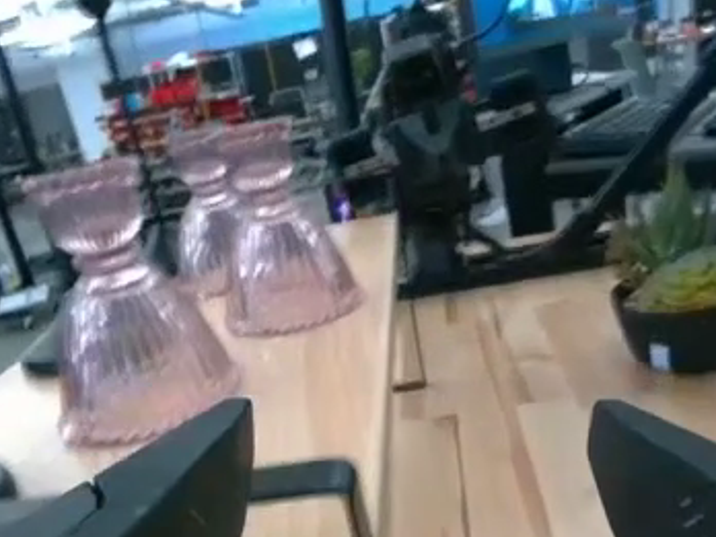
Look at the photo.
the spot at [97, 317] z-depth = 413 mm
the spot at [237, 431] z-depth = 95 mm
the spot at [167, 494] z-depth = 71 mm
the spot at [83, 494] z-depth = 71 mm
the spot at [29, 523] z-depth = 65 mm
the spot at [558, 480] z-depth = 440 mm
